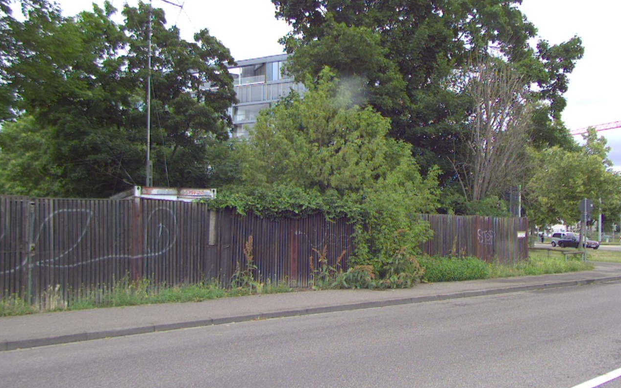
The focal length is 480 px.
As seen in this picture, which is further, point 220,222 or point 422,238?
point 422,238

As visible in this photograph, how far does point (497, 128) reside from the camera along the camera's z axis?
71.8ft

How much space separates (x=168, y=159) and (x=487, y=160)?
1809 centimetres

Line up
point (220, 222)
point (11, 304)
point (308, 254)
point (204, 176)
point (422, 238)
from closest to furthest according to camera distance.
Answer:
point (11, 304), point (220, 222), point (308, 254), point (422, 238), point (204, 176)

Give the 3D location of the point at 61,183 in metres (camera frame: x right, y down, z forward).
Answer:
(-15.42, -0.59, 29.46)

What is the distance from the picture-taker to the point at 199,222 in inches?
418

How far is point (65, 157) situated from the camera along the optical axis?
28.5 metres

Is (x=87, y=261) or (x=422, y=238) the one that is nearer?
(x=87, y=261)

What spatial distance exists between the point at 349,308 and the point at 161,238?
4193mm

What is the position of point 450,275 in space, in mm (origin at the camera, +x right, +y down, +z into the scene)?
(4310, 2401, 14864)

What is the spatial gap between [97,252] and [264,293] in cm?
352

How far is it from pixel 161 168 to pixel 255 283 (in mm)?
18914

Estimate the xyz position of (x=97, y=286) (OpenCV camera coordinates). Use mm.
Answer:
(-4150, 1738, 9188)

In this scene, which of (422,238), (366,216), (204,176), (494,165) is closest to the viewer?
(366,216)

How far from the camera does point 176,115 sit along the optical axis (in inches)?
1042

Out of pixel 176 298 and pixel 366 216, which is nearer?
pixel 176 298

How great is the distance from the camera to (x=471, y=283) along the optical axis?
1318cm

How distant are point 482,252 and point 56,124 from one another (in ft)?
72.3

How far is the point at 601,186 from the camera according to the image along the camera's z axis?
1353 inches

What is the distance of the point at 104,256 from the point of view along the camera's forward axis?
369 inches

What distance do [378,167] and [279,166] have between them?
356cm

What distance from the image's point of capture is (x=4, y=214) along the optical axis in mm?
8265

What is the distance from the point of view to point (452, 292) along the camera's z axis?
1204 centimetres
